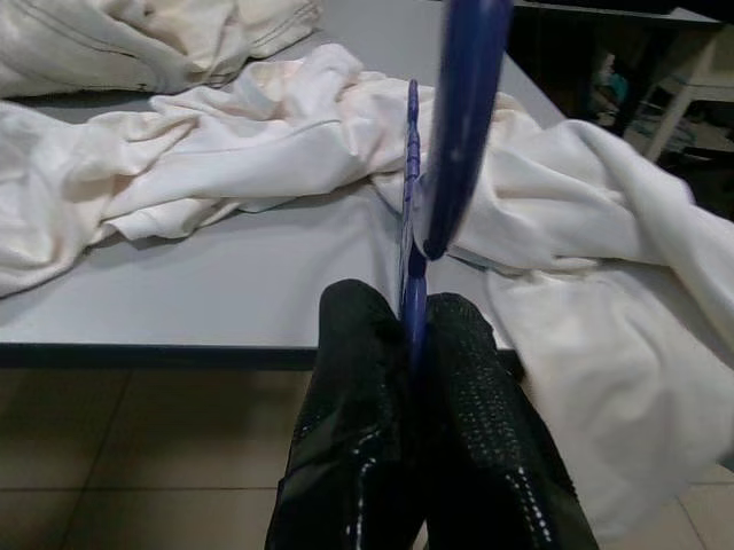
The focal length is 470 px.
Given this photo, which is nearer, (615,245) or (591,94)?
(615,245)

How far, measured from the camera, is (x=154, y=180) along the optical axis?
0.782 ft

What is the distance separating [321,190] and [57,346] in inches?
5.74

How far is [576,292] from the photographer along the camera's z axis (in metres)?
0.21

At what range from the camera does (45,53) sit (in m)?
0.31

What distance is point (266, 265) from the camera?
234 mm

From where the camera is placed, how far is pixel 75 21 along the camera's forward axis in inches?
12.12

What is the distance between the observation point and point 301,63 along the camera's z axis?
31.2 cm

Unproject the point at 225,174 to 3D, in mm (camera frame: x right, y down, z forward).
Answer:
(-74, -51, 240)

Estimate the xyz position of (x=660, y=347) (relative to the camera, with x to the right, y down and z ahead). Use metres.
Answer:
(0.130, 0.034, 0.202)

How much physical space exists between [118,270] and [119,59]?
19.9cm

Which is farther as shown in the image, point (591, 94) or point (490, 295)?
point (591, 94)

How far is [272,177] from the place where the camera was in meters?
0.25

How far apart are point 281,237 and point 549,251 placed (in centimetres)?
13.8

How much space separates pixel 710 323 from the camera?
0.671 ft

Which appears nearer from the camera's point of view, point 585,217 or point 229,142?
point 585,217

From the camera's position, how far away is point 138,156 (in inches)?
9.84

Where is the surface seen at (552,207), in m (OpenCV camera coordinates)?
(0.089, -0.031, 0.219)

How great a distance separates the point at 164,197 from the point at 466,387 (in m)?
0.21

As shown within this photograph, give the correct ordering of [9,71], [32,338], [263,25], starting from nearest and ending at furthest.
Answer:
[32,338] < [9,71] < [263,25]

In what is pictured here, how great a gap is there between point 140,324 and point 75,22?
0.24 metres

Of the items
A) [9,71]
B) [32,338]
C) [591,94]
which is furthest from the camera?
[591,94]

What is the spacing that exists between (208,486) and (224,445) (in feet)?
0.26
